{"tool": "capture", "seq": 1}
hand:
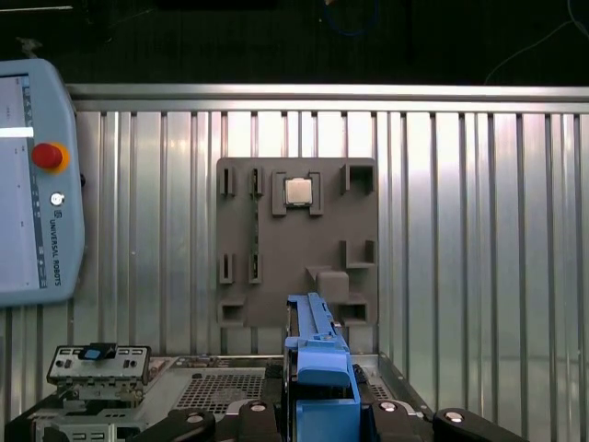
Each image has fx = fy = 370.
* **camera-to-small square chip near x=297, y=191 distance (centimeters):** 45.7
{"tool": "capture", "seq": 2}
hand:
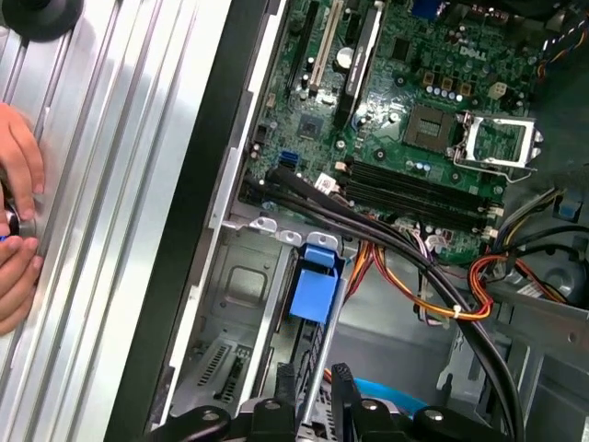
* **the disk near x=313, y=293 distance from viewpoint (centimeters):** 20.3
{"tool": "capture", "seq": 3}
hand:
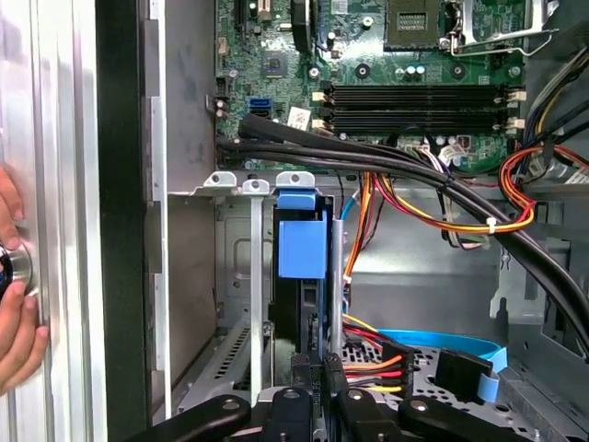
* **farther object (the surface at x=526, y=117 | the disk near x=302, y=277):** surface at x=526, y=117
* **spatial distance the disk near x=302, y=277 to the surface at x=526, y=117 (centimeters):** 24.1
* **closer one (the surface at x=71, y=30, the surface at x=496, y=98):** surface at x=496, y=98
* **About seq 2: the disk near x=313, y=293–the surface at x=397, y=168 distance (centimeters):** 19.2
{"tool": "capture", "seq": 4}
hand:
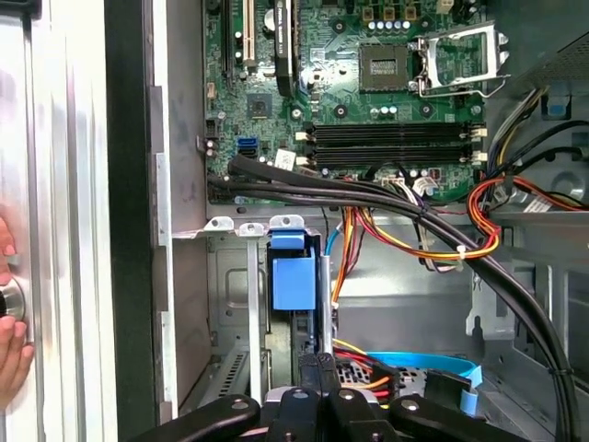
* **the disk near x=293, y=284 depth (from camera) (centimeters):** 18.3
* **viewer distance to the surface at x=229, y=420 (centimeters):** 9.8
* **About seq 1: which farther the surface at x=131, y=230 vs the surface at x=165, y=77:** surface at x=165, y=77
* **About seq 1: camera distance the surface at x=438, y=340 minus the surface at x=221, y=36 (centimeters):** -82.0
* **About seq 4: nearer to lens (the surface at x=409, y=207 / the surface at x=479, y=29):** surface at x=409, y=207
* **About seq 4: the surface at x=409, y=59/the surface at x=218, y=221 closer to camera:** surface at x=218, y=221
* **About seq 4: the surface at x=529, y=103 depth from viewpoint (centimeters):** 30.1
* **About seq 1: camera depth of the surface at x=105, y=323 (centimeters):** 46.5
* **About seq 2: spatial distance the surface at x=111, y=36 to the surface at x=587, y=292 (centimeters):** 53.5
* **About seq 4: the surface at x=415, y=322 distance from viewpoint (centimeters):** 34.0
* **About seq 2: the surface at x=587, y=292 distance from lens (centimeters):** 34.8
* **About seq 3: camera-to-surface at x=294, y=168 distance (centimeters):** 30.8
